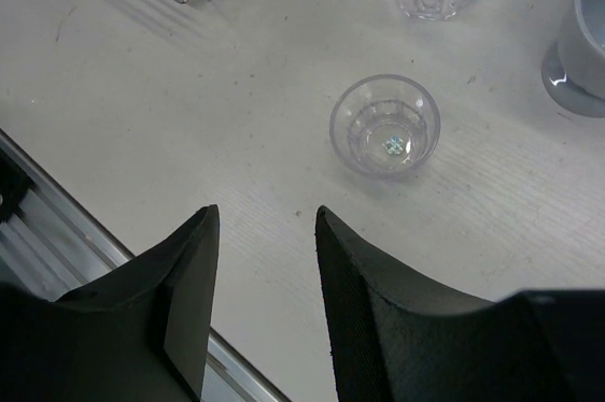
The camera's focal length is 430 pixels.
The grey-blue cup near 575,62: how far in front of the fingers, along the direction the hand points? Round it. ~10 cm
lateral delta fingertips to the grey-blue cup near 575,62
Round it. Right by 17 cm
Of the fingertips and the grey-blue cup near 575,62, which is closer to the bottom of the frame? The fingertips
